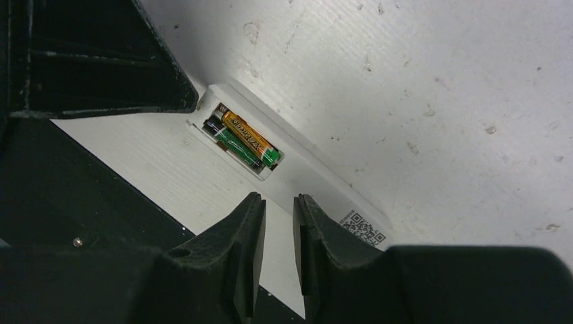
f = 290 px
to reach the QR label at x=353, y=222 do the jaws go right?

Yes.

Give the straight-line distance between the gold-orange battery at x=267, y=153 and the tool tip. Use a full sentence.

The separation between the fingertips and the gold-orange battery at x=267, y=153 measures 1.4 inches.

